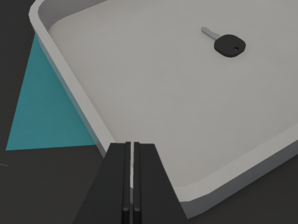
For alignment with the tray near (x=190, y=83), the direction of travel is right.
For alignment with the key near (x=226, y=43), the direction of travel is right.
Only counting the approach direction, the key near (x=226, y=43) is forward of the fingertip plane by 6.5 in.
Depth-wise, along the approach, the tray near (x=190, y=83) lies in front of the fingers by 5.2 in.
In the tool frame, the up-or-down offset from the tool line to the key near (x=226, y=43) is 0.2 in up.
